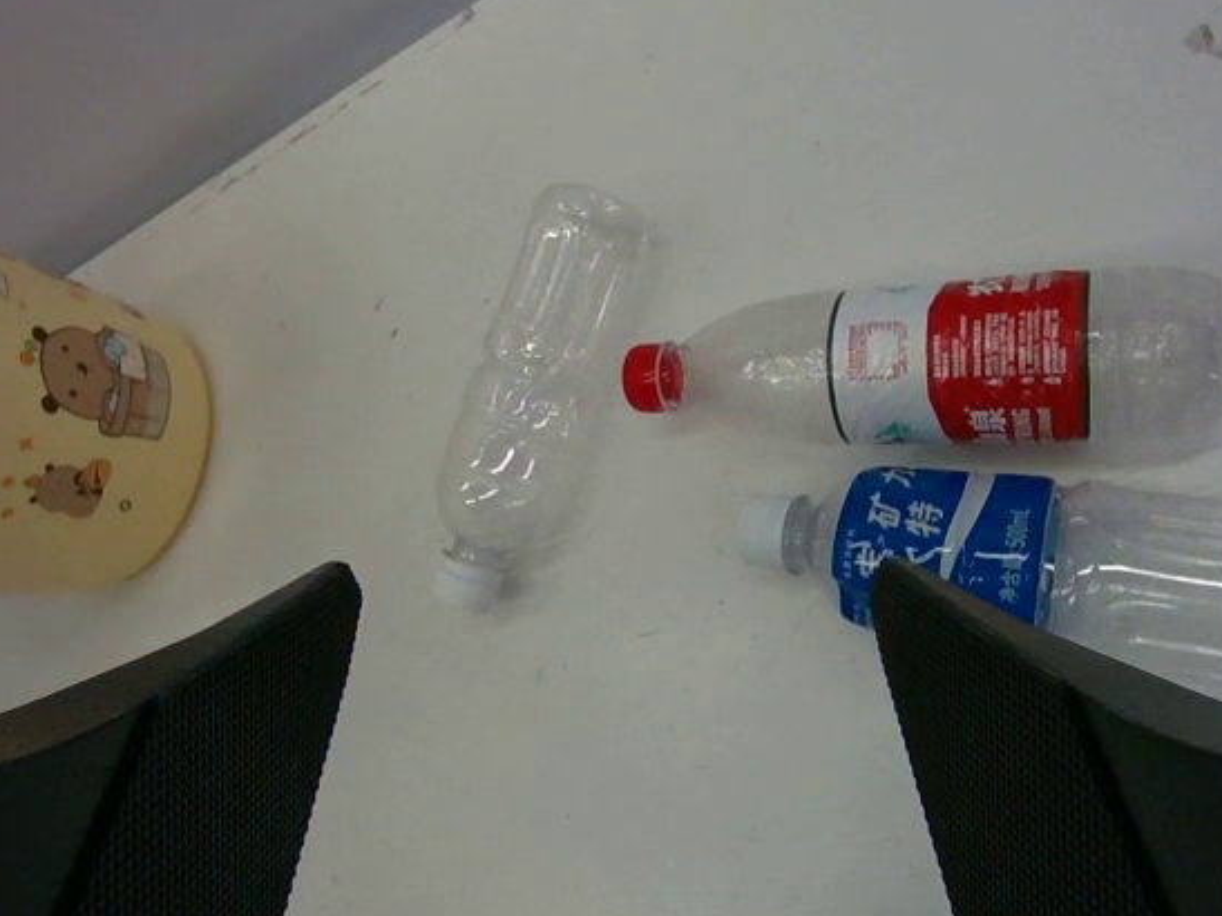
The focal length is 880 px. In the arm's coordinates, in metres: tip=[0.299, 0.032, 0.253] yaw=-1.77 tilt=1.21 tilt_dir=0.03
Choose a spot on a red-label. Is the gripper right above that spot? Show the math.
Red-label: at (963, 360)
Going straight down, the gripper lands at: (929, 636)
Error right in the picture ≈ 0.033 m
Error up in the picture ≈ 0.091 m
Picture right, in the arm's axes = (cos(yaw), sin(yaw)) = (cos(-1.77), sin(-1.77)) = (-0.198, -0.980)
Picture up, in the arm's axes = (-sin(yaw), cos(yaw)) = (0.980, -0.198)
Move = error right · picture right + error up · picture up = 0.033 · (-0.198, -0.980) + 0.091 · (0.980, -0.198) = (0.083, -0.050) m
Goal = tip + move = (0.299, 0.032) + (0.083, -0.050) = (0.382, -0.018) m
Distance to move = √(0.083² + (-0.050)²) = 0.097 m
Lined up (within 0.02 m)? 0.097 ≥ 0.02, so no
